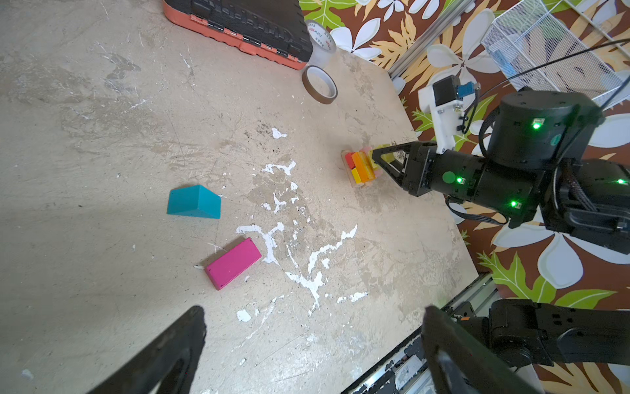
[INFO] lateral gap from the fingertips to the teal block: 135 millimeters left.
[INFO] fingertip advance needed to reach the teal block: 164 millimeters.
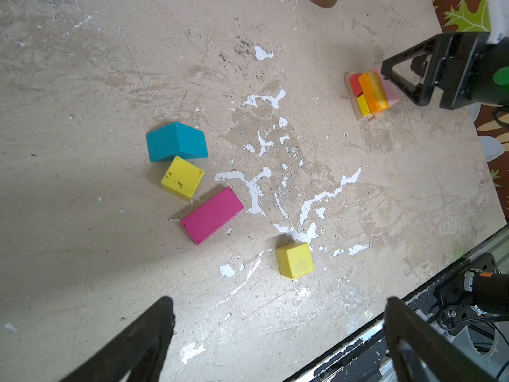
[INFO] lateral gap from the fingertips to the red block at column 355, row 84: 126 millimeters right.
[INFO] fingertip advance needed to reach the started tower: 284 millimeters.
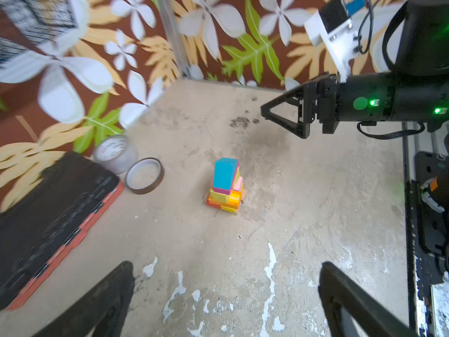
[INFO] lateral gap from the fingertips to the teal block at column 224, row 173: 1 millimeter right.
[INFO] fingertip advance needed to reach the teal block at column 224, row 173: 223 millimeters.
